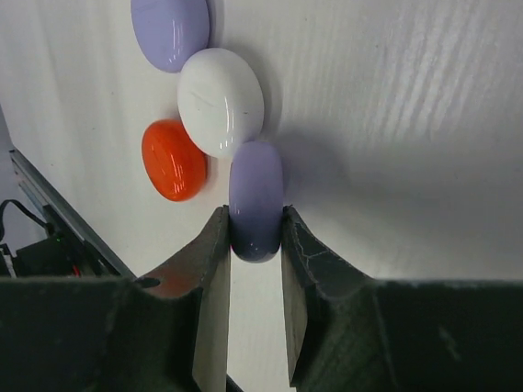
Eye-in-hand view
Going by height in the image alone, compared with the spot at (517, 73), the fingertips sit lower.
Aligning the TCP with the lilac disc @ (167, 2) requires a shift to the left.
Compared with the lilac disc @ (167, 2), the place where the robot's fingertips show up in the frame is lower.
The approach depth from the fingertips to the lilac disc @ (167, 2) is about 7.6 cm.
